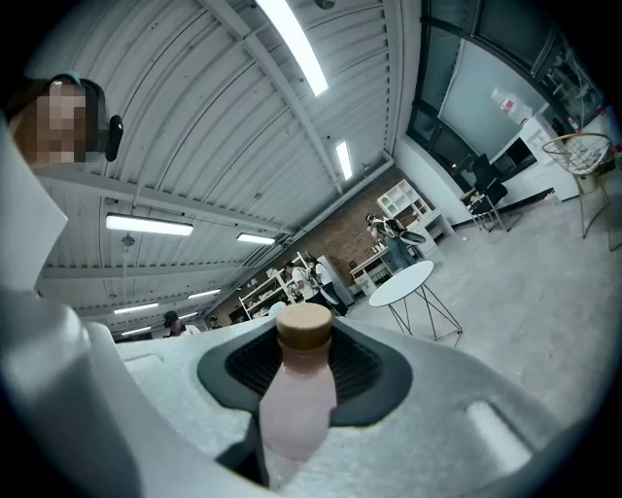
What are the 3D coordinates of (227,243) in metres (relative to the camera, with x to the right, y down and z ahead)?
(-2.029, -0.058, 3.456)

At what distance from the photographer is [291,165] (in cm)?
248.8

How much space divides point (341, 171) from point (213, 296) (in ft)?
20.279

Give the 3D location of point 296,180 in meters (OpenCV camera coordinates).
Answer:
(-0.237, -1.372, 2.927)

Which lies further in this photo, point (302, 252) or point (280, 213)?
point (302, 252)

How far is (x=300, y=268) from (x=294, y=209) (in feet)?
6.045

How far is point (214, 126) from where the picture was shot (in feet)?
4.041

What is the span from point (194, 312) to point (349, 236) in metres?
6.532

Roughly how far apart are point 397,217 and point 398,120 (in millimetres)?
2486

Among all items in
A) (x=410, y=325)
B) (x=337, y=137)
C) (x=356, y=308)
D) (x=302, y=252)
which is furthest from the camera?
(x=302, y=252)

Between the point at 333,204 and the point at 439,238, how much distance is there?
10.443 feet

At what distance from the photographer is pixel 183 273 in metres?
3.221

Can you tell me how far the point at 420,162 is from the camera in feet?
9.128

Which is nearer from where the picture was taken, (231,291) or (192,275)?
(192,275)

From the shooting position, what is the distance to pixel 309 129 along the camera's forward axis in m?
1.785

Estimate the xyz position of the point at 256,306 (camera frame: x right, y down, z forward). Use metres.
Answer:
(-1.824, 2.134, 4.783)

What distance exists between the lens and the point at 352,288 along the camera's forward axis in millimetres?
4145

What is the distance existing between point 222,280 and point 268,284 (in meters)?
1.982

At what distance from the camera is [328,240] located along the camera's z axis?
4571 mm

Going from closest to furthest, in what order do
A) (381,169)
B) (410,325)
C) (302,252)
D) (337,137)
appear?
(410,325), (337,137), (381,169), (302,252)

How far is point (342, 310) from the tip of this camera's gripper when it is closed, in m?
3.399

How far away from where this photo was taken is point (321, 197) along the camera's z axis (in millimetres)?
4148

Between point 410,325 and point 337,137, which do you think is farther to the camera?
point 337,137

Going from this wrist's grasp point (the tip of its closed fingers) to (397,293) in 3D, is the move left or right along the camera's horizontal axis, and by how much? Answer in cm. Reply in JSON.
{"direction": "right", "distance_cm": 54.8}

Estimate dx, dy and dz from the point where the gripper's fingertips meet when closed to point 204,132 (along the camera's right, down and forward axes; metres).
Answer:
(-1.170, -1.340, 1.110)

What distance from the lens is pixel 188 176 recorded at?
1.530 m

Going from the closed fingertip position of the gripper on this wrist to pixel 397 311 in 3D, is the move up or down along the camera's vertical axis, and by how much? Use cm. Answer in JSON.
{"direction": "down", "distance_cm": 90.2}
